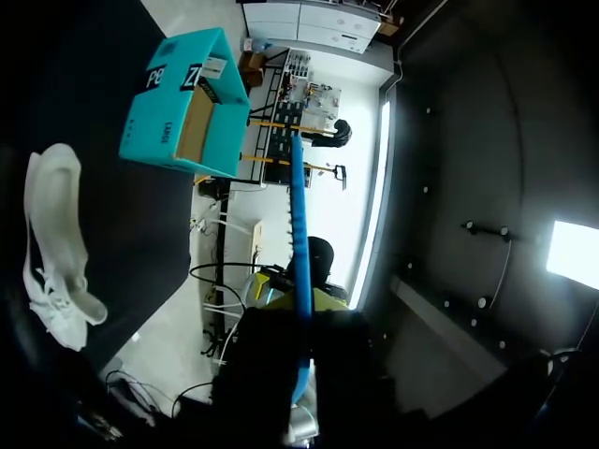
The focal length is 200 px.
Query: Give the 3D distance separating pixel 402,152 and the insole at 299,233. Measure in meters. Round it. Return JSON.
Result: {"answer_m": 3.6}
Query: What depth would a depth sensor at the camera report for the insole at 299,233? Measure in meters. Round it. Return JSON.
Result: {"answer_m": 0.1}
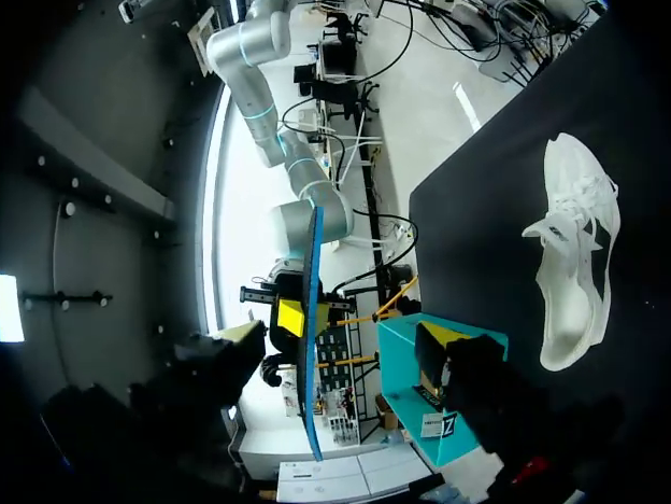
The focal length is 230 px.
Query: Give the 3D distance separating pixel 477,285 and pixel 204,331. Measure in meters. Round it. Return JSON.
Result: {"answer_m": 3.2}
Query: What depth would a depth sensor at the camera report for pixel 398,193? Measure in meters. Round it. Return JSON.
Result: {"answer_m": 2.6}
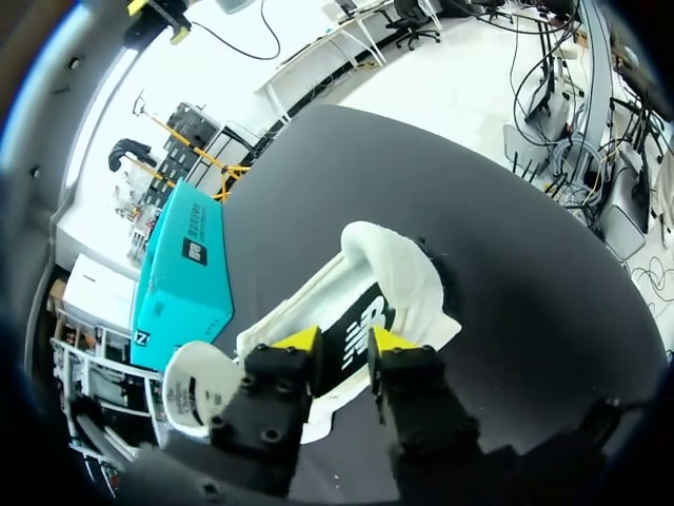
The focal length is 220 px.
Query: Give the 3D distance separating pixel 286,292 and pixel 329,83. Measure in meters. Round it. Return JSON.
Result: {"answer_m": 3.3}
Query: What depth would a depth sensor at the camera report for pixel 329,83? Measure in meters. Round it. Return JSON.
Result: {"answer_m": 2.5}
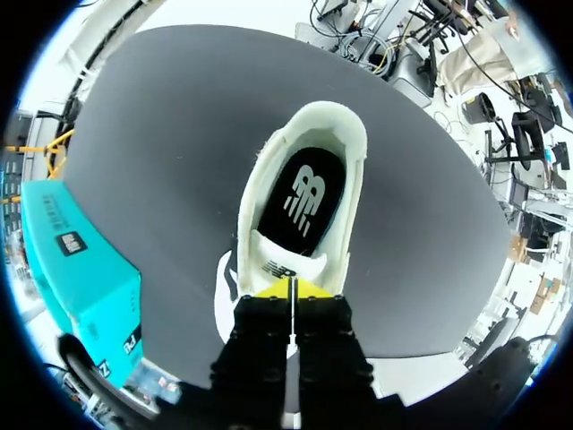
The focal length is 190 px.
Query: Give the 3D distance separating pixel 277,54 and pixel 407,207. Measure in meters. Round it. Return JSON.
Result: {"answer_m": 0.3}
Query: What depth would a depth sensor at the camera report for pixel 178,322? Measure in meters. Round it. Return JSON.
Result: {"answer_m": 0.2}
